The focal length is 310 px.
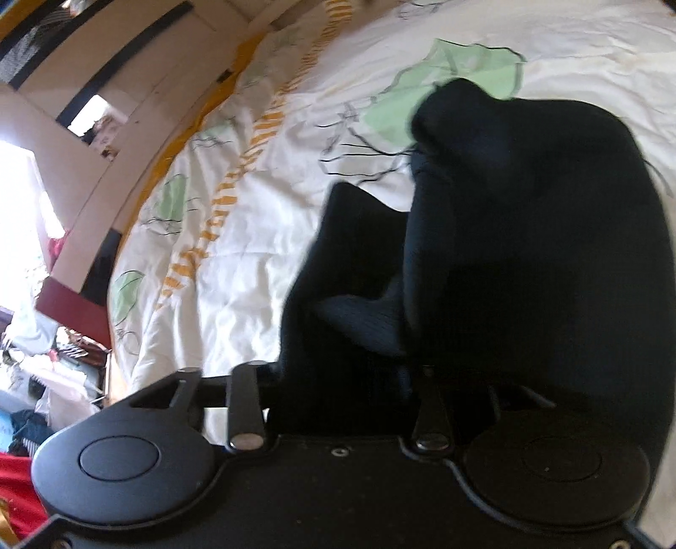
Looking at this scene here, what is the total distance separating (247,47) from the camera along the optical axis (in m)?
0.96

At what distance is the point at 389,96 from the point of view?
1.192 feet

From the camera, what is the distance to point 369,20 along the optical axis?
62.6 centimetres

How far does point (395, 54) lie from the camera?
0.41 metres

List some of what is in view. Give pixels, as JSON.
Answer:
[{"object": "tall mound", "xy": [528, 232]}]

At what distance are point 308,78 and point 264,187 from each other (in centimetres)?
37.8

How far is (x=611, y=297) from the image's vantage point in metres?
0.10

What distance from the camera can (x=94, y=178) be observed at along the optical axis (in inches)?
27.53

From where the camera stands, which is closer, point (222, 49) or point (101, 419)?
point (101, 419)

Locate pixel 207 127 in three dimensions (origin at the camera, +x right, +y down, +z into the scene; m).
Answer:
(-0.383, -0.425, 0.761)

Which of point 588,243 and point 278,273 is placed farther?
point 278,273

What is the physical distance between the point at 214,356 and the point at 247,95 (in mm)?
721

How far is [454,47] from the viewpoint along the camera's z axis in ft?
1.12

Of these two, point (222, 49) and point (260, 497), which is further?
point (222, 49)

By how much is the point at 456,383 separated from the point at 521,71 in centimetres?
32.3

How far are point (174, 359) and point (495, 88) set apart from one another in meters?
0.49

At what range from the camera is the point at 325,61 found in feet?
2.01

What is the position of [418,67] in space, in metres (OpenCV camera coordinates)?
(0.111, -0.305, 0.372)
